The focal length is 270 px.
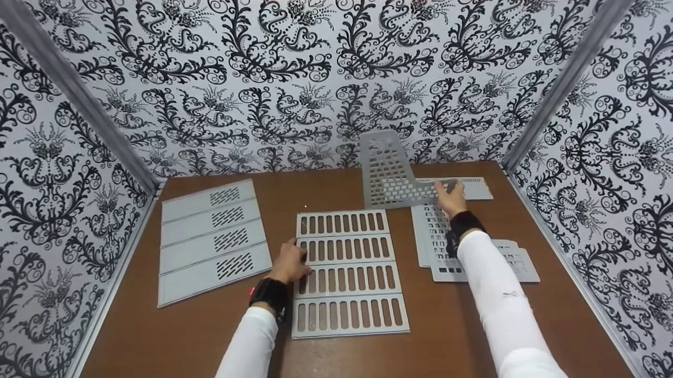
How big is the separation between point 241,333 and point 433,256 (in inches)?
18.69

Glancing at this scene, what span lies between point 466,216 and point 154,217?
2.741ft

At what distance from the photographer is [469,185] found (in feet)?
2.759

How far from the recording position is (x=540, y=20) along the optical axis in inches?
23.59

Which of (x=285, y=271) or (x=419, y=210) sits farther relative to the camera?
(x=419, y=210)

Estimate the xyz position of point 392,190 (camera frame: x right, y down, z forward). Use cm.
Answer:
(15.8, 1.0, 74.8)

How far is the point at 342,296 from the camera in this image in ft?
2.095

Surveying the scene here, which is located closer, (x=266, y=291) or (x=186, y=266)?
(x=266, y=291)

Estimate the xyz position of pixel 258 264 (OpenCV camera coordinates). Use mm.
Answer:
(-193, 198, 696)

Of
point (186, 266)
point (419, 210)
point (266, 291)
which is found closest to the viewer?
point (266, 291)

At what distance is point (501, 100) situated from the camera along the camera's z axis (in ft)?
2.478

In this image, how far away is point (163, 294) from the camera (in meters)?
0.648

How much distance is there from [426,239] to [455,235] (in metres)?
0.134

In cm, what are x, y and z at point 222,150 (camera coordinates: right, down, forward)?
(-33.8, -10.9, 82.2)

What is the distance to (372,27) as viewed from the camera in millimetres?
564

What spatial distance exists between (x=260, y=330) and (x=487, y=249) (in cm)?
42.4

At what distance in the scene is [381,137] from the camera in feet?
2.057

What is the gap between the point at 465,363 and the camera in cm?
51.9

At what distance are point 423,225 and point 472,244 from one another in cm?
22.7

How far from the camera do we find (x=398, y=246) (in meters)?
0.724

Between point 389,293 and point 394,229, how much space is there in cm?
17.9

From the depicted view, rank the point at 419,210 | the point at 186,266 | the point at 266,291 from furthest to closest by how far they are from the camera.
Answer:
1. the point at 419,210
2. the point at 186,266
3. the point at 266,291

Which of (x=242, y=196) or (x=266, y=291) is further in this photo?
(x=242, y=196)
